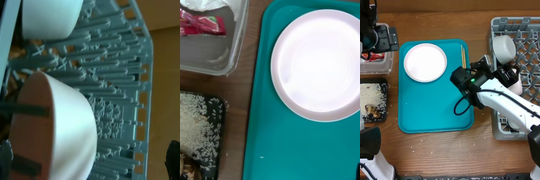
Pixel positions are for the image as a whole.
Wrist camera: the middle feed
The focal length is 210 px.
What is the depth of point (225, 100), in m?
0.371
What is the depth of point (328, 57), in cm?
36.5
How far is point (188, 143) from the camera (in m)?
0.371
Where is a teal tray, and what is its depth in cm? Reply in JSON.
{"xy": [308, 157], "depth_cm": 38.0}
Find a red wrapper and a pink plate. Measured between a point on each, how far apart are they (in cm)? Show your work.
Red wrapper: at (180, 19), depth ≈ 32.6 cm
Pink plate: at (327, 64), depth ≈ 36.6 cm
Difference in the image plane ≈ 25.2 cm
Depth difference = 36.6 − 32.6 = 4.0 cm
Straight-line distance = √(difference in the image plane² + depth difference²) = √(25.2² + 4.0²) = 25.5 cm
